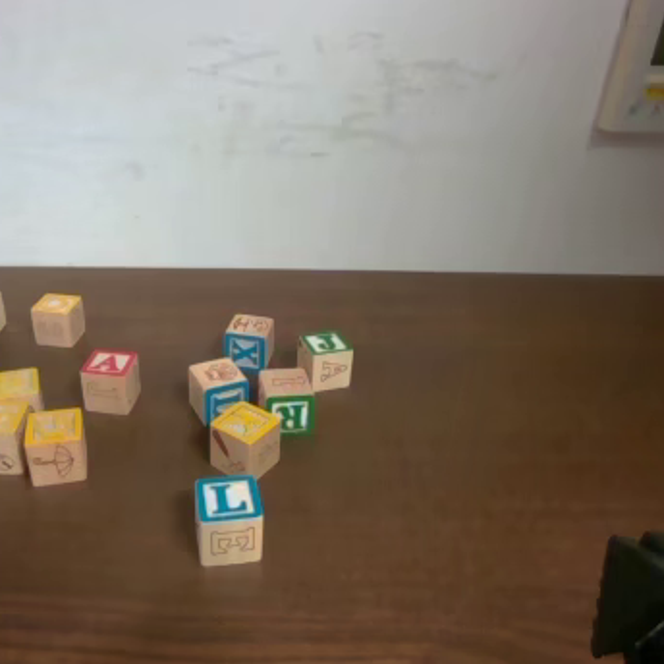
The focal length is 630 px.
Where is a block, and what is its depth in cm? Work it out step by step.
Pixel: (224, 497)
Opposite edges: (228, 478), (232, 564)
Apparent size = sqrt((232 - 228)^2 + (564 - 478)^2) = 86 px
Physical size ≈ 4.2 cm
Depth = focal length * physical size / apparent size = 630 * 4.2 / 86 = 30.8 cm
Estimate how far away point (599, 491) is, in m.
0.358
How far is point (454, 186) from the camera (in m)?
0.595
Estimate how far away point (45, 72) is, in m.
0.543
